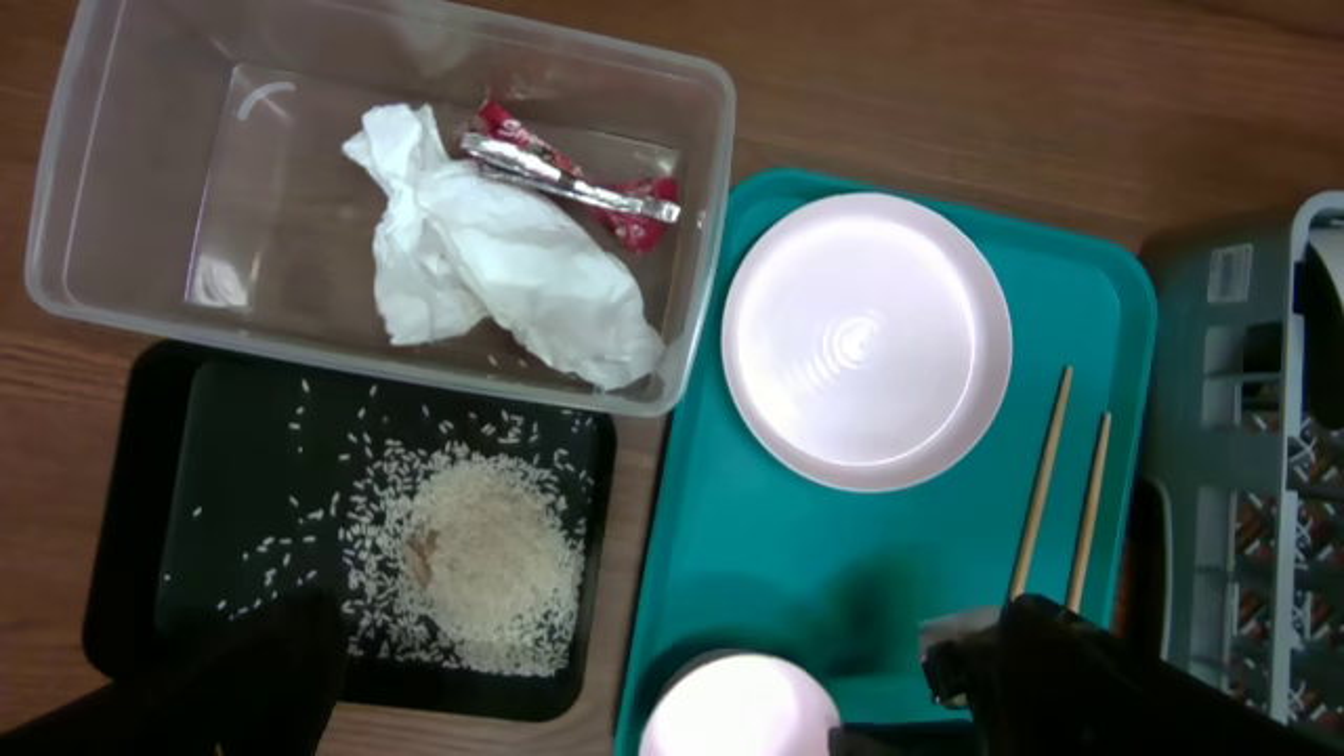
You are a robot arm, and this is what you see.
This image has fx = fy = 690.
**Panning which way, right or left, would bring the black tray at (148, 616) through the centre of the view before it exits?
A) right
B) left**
B

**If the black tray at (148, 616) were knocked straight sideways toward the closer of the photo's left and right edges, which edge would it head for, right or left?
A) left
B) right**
A

